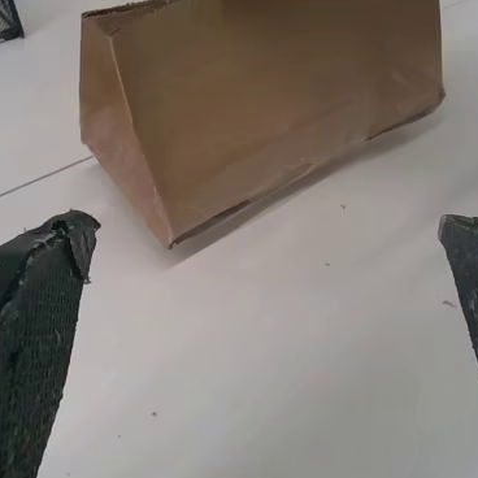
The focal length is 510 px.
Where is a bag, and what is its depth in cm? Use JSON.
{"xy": [221, 91], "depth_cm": 25.4}
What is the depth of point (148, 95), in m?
0.237
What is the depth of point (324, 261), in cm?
28.9
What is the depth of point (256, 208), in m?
0.318
